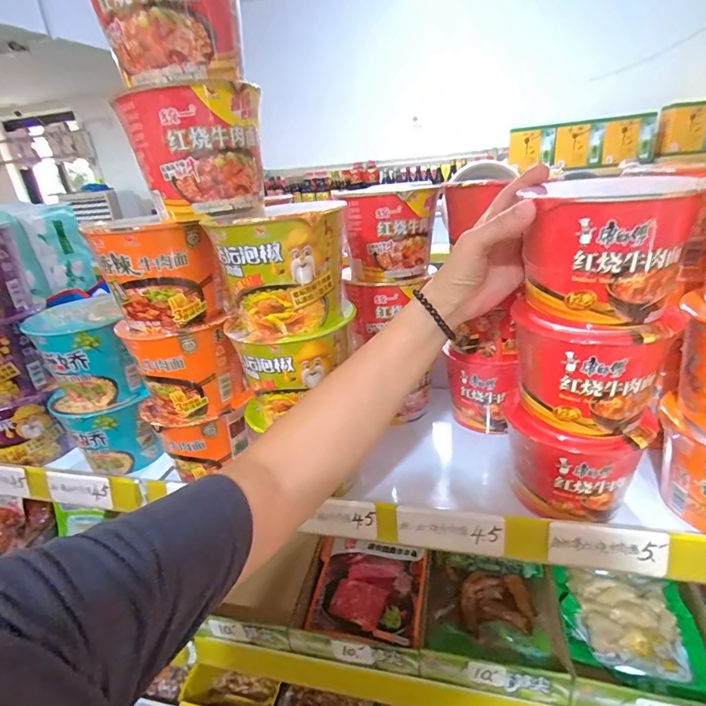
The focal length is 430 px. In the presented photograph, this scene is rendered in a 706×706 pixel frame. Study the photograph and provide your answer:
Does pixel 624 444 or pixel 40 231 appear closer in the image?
pixel 624 444

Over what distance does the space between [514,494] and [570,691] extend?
268 millimetres

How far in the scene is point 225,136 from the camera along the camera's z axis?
37.4 centimetres

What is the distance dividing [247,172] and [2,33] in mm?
1887

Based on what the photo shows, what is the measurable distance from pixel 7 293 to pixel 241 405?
0.32 m

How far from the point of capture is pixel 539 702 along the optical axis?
21.13 inches

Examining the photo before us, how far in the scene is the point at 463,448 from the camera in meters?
0.57

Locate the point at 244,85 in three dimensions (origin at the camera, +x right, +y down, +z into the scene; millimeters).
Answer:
(-95, -233, 378)

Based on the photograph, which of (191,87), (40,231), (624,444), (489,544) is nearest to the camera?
(191,87)

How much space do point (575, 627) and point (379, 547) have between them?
0.985 ft

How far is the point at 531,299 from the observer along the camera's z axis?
38.9 cm

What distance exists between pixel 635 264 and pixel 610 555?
0.27 metres

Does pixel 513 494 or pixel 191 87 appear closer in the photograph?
pixel 191 87

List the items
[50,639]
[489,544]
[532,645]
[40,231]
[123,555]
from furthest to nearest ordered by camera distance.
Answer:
[40,231], [532,645], [489,544], [123,555], [50,639]

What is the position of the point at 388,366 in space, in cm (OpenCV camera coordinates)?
(3.1, 1.2, 37.4)

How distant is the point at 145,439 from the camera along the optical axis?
571 millimetres

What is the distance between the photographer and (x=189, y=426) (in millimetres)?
480

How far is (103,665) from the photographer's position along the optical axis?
0.22 meters

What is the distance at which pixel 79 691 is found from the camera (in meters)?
0.20

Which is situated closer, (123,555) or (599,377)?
(123,555)

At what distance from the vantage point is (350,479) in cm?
50.5

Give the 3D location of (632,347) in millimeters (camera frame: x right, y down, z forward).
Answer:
(214, -4, 333)

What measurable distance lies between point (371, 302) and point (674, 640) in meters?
0.60
